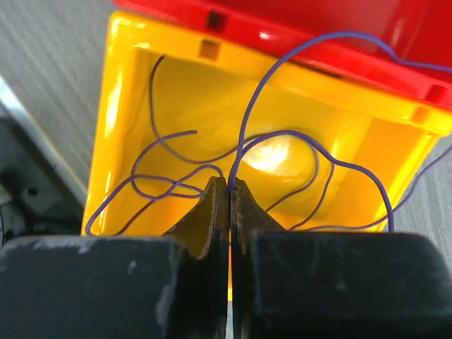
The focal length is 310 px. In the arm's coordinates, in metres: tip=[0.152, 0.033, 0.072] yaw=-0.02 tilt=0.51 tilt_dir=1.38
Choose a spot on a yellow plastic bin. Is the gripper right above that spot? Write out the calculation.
Yellow plastic bin: at (206, 76)
Where the gripper would land: (220, 145)
Gap right in the picture ≈ -0.008 m
Gap up in the picture ≈ 0.045 m
Picture right, in the arm's axes = (cos(yaw), sin(yaw)) = (cos(-0.02), sin(-0.02)) = (1.000, -0.020)
Picture up, in the arm's axes = (-sin(yaw), cos(yaw)) = (0.020, 1.000)
Move = gap right × picture right + gap up × picture up = -0.008 × (1.000, -0.020) + 0.045 × (0.020, 1.000) = (-0.007, 0.045) m
Goal = tip + move = (0.152, 0.033) + (-0.007, 0.045) = (0.145, 0.078) m
Length of the move = √((-0.007)² + 0.045²) = 0.046 m
Lined up (within 0.02 m)? 0.046 ≥ 0.02, so no
